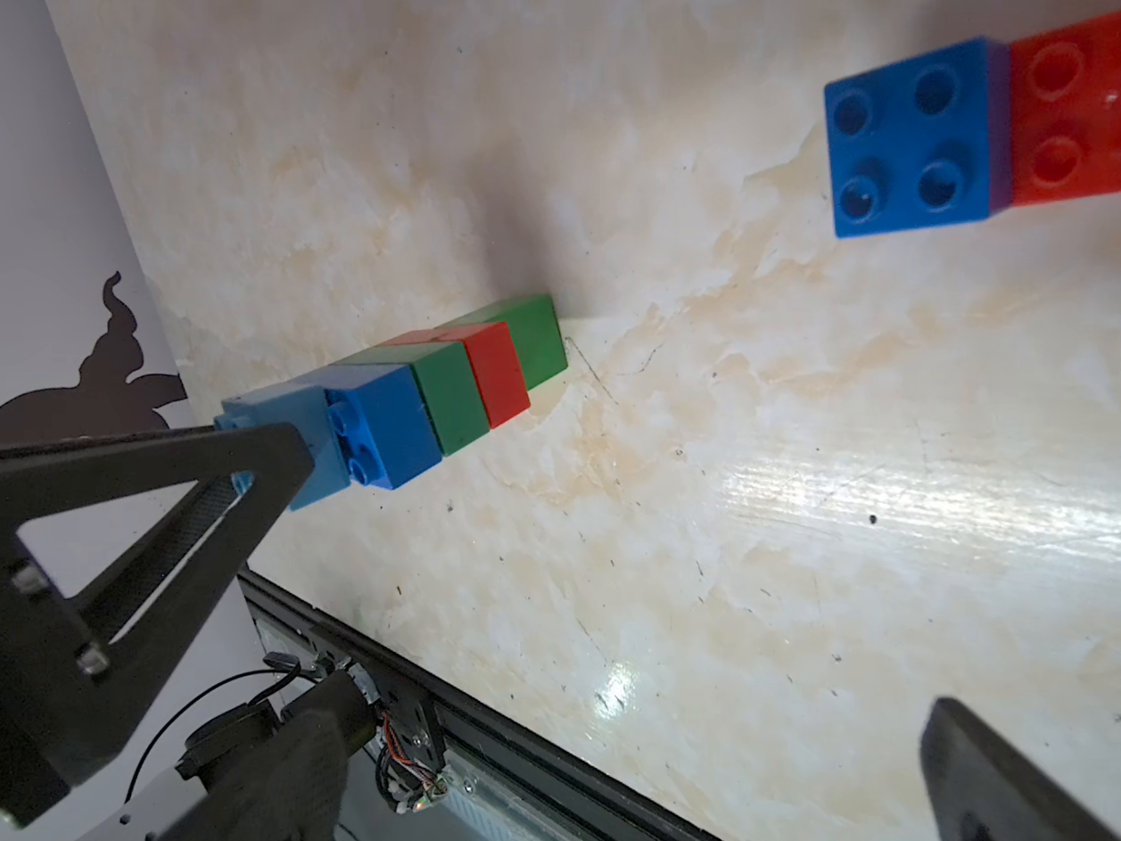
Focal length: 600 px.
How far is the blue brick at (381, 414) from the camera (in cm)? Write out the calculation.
Actual span ≈ 2.6 cm
Edge pixels: (341, 436), (420, 394)
Apparent span = √((420 - 341)² + (436 - 394)²) = 89 px
Depth = focal length × actual span / apparent span = 600 × 2.6 / 89 = 17.5 cm
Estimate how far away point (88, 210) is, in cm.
59.6
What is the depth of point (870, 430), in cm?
18.9
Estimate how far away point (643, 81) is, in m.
0.201
